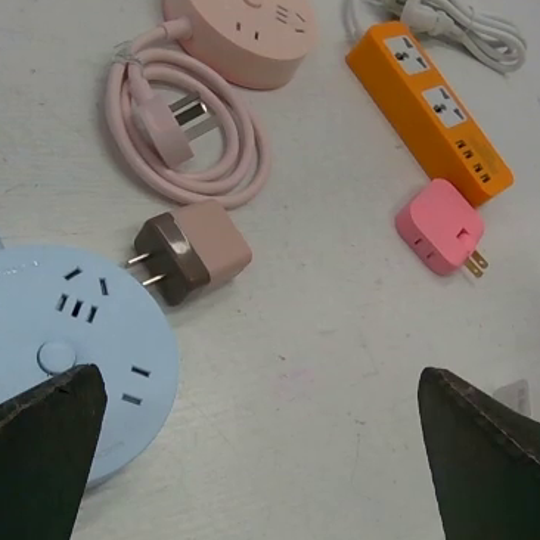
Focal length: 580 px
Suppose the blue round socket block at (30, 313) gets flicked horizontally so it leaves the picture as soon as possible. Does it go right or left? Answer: Left
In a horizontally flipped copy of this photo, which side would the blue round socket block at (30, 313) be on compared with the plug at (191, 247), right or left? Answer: Right
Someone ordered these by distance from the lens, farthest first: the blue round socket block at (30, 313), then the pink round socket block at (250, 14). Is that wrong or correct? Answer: Wrong
